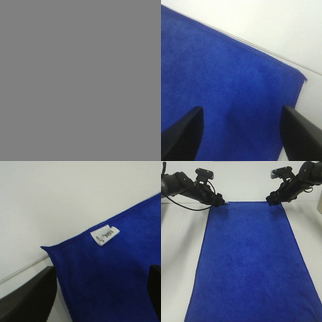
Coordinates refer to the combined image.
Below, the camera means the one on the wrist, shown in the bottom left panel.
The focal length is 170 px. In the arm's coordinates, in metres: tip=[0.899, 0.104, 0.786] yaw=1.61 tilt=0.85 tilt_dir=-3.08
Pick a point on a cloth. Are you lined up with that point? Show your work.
Cloth: pixel (146, 248)
Going straight down, the gripper lands at: (102, 291)
Offset right in the image ~ 0.052 m
Offset up in the image ~ 0.049 m
Image right, in the arm's axes = (cos(yaw), sin(yaw)) = (cos(1.61), sin(1.61)) = (-0.039, 0.999)
Image up, in the arm's axes = (-sin(yaw), cos(yaw)) = (-0.999, -0.039)
Move = offset right * image right + offset up * image up = 0.052 * (-0.039, 0.999) + 0.049 * (-0.999, -0.039) = (-0.051, 0.050) m
Target = tip + move = (0.899, 0.104) + (-0.051, 0.050) = (0.848, 0.154) m
Distance to move = sqrt((-0.051)**2 + 0.050**2) = 0.071 m
Lined up (within 0.02 m)? 0.071 >= 0.02, so no
